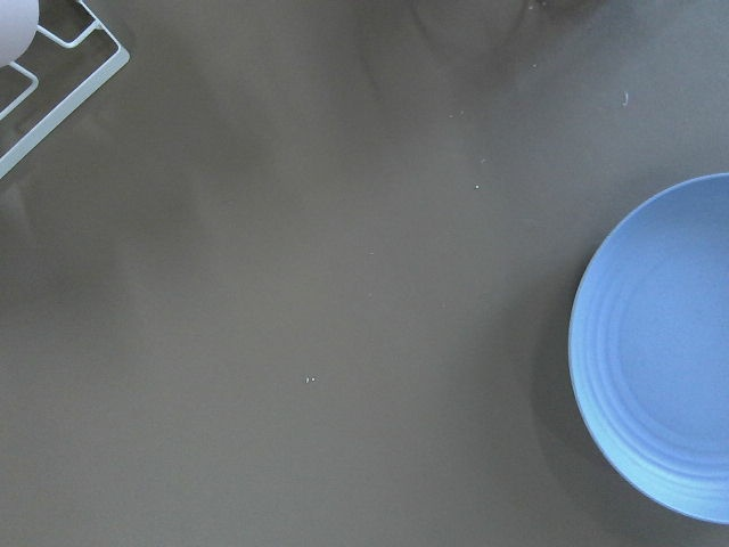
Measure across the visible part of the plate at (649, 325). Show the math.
Physical size ≈ 19.0 cm
Opposite edges: (649, 199), (649, 496)
Size in pixels = 496 - 199 = 297 px
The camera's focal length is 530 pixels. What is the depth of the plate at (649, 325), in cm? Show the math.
Distance from the camera = focal length × physical size / size in pixels = 530 × 19.0 / 297 = 33.9 cm
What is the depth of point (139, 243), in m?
0.364
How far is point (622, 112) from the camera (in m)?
0.371
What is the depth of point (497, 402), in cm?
36.4
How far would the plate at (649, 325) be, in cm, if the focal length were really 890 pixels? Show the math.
Distance from the camera = focal length × physical size / size in pixels = 890 × 19.0 / 297 = 56.9 cm
